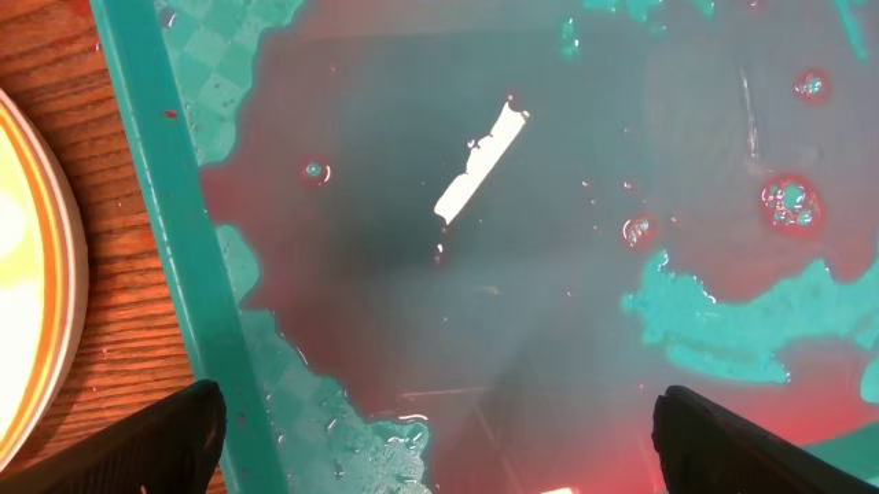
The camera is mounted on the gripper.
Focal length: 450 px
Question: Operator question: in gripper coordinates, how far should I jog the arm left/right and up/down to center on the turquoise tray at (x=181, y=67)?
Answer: left 91 mm; up 61 mm

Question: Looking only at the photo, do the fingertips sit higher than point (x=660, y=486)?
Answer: yes

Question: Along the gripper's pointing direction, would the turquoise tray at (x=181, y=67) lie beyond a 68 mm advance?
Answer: yes

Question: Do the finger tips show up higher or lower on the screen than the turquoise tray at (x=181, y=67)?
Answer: lower

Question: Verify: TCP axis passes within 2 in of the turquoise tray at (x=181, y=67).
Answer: no

